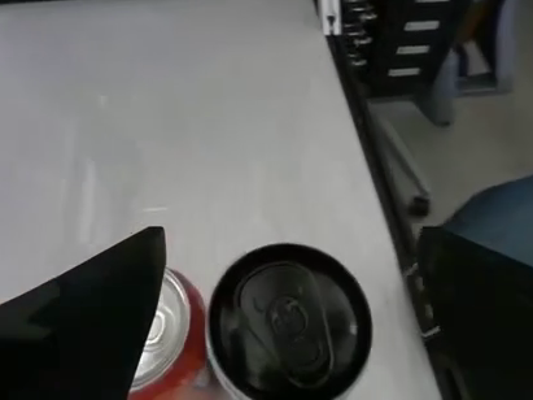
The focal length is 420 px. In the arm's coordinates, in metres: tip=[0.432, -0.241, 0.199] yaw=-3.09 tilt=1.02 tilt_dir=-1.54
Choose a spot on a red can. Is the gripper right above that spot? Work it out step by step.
Red can: pixel (173, 373)
Going straight down, the gripper lands at: (276, 308)
Error right in the image: about -0.039 m
Error up in the image: about -0.013 m
Image right, in the arm's axes = (cos(yaw), sin(yaw)) = (cos(-3.09), sin(-3.09)) = (-0.999, -0.052)
Image up, in the arm's axes = (-sin(yaw), cos(yaw)) = (0.052, -0.999)
Move = error right * image right + error up * image up = -0.039 * (-0.999, -0.052) + (-0.013) * (0.052, -0.999) = (0.038, 0.015) m
Goal = tip + move = (0.432, -0.241) + (0.038, 0.015) = (0.470, -0.226) m
Length of the move = sqrt(0.038^2 + 0.015^2) = 0.041 m
Lined up (within 0.02 m)? 0.041 >= 0.02, so no
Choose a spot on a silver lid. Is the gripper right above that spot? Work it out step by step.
Silver lid: pixel (170, 322)
Going straight down, the gripper lands at: (276, 308)
Error right in the image: about -0.041 m
Error up in the image: about 0.005 m, ignoring height (the point only appears below the landing spot because of the viewpoint)
Image right, in the arm's axes = (cos(yaw), sin(yaw)) = (cos(-3.09), sin(-3.09)) = (-0.999, -0.052)
Image up, in the arm's axes = (-sin(yaw), cos(yaw)) = (0.052, -0.999)
Move = error right * image right + error up * image up = -0.041 * (-0.999, -0.052) + 0.005 * (0.052, -0.999) = (0.041, -0.003) m
Goal = tip + move = (0.432, -0.241) + (0.041, -0.003) = (0.473, -0.244) m
Length of the move = sqrt(0.041^2 + (-0.003)^2) = 0.041 m
Lined up (within 0.02 m)? 0.041 >= 0.02, so no
